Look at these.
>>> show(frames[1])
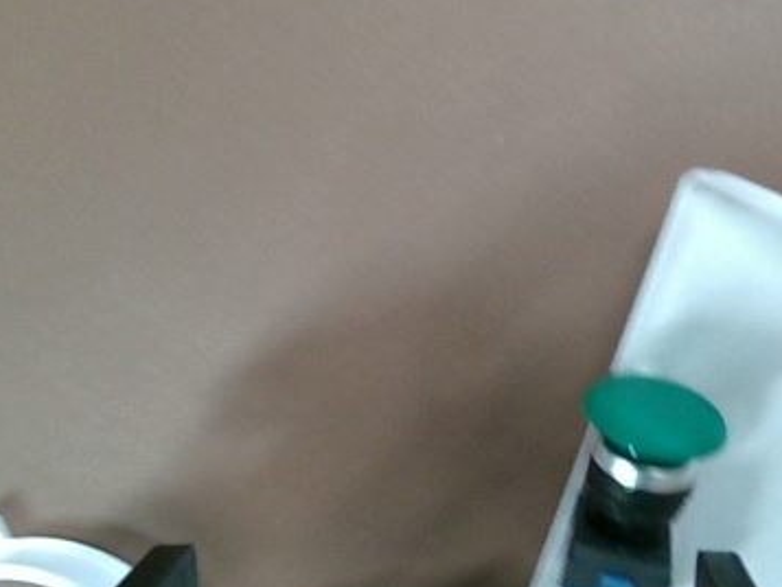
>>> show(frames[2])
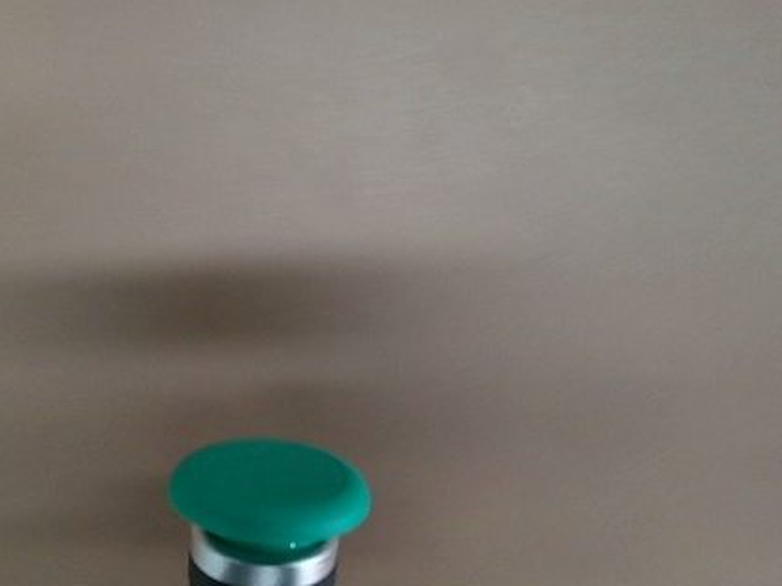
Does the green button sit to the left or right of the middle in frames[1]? Right
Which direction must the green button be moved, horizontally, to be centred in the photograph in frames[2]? Right
